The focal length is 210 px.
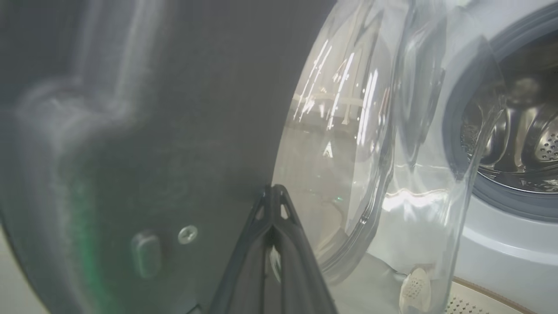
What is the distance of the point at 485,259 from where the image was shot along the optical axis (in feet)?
1.268

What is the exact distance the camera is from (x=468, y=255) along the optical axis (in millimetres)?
402

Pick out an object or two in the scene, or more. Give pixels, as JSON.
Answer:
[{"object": "washing machine door", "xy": [130, 152]}]

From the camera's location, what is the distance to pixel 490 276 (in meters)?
0.389
